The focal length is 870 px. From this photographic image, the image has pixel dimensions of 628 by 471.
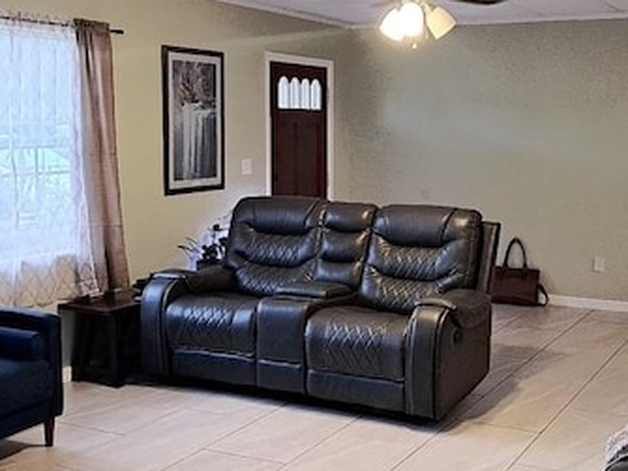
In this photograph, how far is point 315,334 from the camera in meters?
4.69

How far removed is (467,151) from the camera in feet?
25.0

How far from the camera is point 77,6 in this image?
5.32 meters

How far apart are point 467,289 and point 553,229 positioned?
2.72 metres

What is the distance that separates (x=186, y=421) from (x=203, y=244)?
1951mm

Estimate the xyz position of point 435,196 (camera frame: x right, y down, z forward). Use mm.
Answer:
(1112, -359, 7852)

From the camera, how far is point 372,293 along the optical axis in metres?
5.10

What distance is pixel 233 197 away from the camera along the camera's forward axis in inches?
264

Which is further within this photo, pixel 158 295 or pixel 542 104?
pixel 542 104

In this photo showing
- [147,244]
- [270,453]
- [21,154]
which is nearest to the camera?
[270,453]

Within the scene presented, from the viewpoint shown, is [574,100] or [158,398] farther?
[574,100]

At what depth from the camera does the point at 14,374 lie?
409 cm

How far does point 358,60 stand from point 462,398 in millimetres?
4226

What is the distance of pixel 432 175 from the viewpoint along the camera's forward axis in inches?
309

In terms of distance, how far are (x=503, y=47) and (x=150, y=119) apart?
3186 mm

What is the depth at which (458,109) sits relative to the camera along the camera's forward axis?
25.1 feet

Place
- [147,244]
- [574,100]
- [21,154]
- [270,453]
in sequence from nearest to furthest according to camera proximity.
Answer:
[270,453] → [21,154] → [147,244] → [574,100]

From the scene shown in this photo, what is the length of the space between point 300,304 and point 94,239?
1401 millimetres

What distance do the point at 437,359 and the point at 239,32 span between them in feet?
11.0

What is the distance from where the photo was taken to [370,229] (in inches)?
209

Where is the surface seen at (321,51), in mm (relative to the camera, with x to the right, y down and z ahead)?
(71, -1643, 7761)

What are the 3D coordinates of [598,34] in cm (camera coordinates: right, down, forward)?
(234, -165, 689)

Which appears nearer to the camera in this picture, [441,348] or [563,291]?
[441,348]
